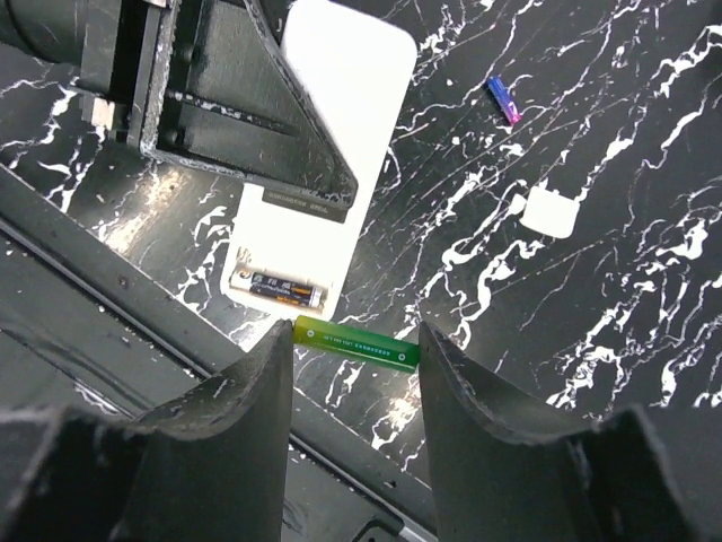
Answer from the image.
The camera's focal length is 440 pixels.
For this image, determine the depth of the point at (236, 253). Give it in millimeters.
about 197 millimeters
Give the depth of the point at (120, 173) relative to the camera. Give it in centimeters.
about 34.9 centimeters
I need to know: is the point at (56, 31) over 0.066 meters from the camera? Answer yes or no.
yes
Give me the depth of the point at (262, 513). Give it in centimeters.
about 9.3 centimeters
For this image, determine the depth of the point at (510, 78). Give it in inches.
about 15.0 inches
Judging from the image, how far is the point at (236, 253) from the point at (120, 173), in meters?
about 0.217 meters
